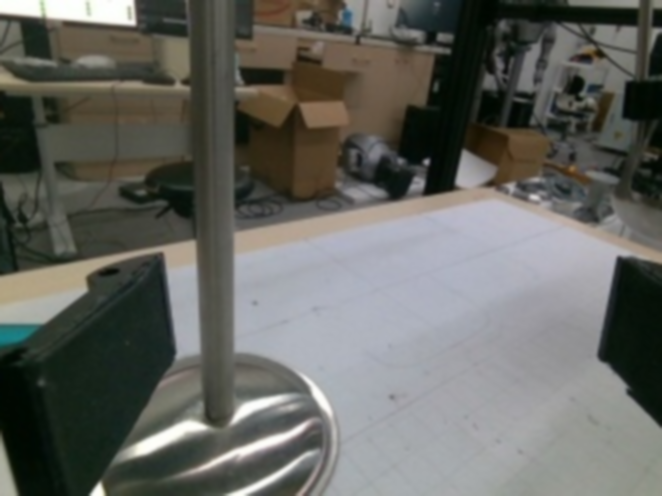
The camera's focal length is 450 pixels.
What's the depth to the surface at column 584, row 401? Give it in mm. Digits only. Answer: 336
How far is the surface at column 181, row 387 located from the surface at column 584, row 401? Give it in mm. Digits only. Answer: 296
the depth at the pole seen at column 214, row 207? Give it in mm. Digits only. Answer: 213
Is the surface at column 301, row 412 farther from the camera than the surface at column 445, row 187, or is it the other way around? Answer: surface at column 445, row 187
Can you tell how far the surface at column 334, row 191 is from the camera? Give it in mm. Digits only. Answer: 2574
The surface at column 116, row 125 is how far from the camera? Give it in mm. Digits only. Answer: 2012
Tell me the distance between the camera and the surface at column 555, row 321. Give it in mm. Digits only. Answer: 437
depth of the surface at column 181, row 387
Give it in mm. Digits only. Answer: 297
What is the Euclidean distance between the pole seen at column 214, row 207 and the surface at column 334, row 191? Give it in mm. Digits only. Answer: 2381
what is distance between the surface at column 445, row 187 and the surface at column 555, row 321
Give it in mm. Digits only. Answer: 1301
